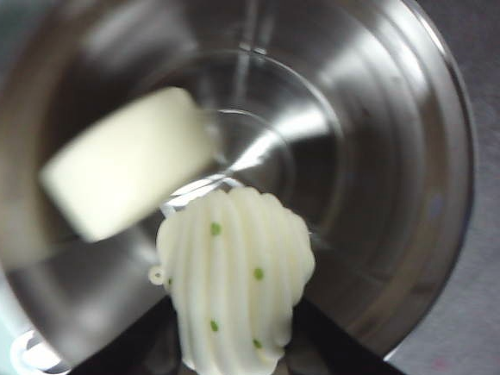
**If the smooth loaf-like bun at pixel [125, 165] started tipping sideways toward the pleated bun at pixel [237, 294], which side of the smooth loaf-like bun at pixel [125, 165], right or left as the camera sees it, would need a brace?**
Right

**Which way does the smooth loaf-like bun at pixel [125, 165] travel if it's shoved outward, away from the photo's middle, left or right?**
Left

